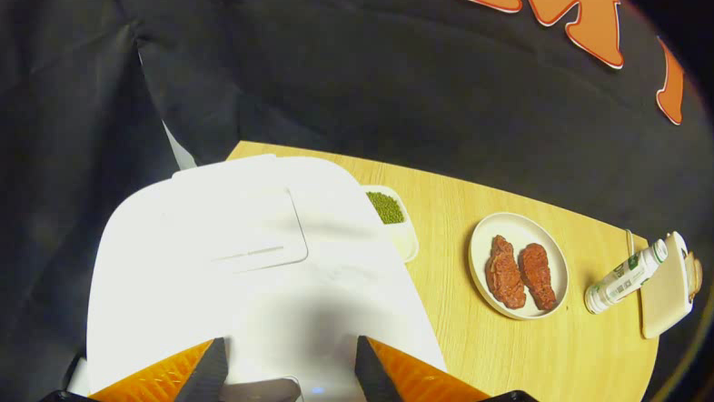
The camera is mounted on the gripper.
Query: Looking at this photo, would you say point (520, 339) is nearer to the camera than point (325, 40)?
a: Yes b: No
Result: a
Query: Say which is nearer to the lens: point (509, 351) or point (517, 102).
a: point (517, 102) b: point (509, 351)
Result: b
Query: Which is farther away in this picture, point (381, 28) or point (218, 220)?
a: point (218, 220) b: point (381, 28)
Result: b
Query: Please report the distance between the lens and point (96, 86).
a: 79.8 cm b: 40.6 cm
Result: b
